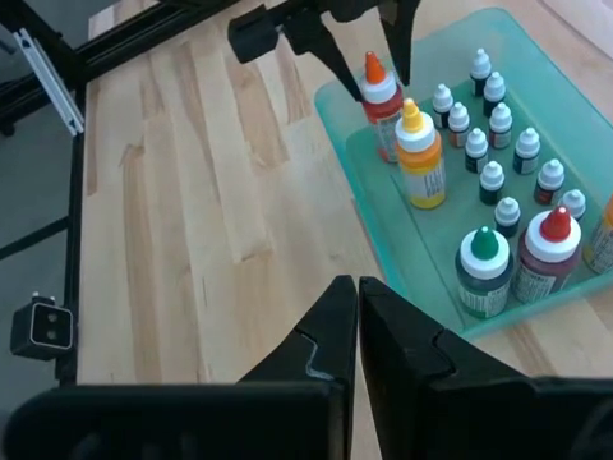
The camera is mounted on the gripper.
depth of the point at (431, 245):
0.353 m.
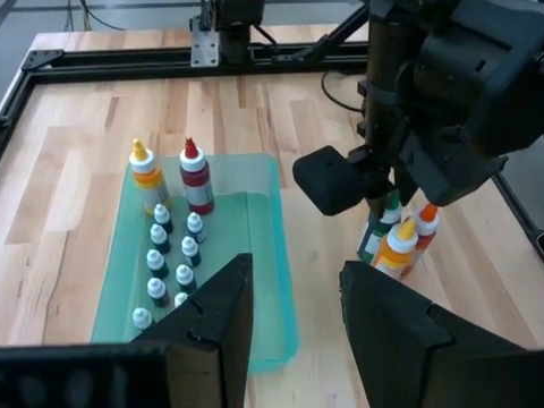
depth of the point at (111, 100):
0.628 m.
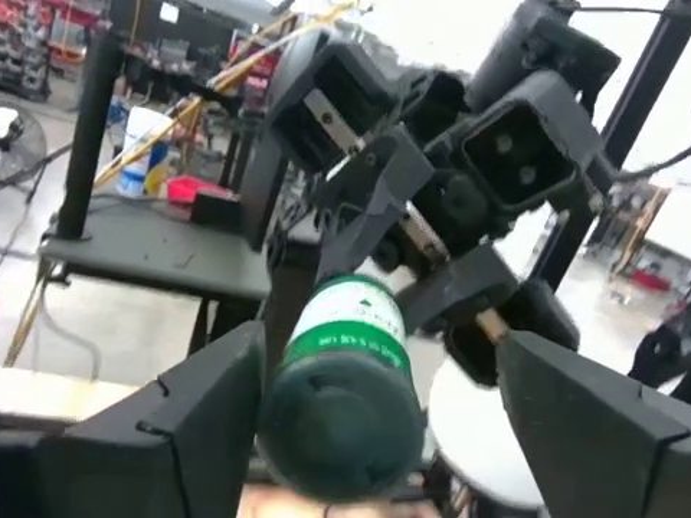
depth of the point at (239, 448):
0.086 m.
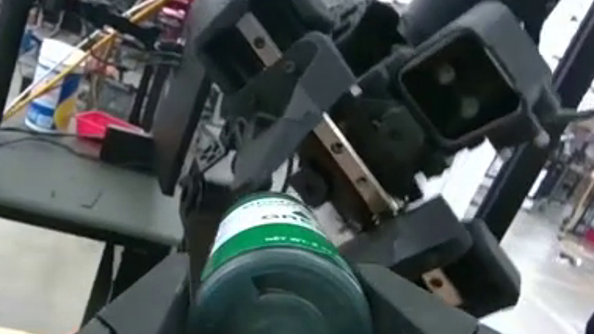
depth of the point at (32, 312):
1.991 m.
